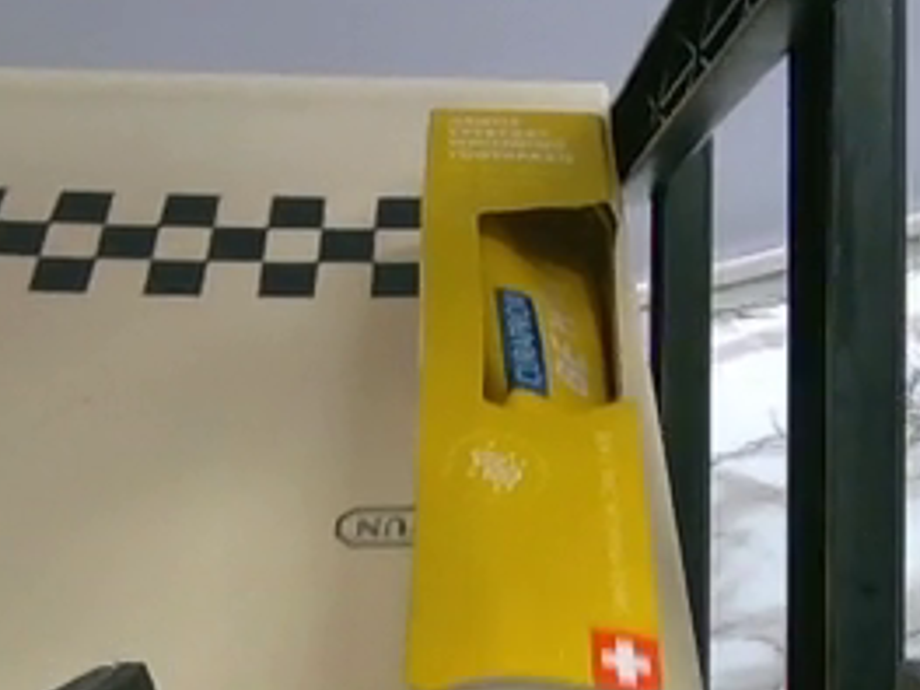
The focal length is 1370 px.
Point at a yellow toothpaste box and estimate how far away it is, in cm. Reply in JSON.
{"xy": [533, 646], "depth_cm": 18.4}
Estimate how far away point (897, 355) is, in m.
0.21
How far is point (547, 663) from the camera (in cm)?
18.2
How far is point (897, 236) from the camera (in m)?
0.21
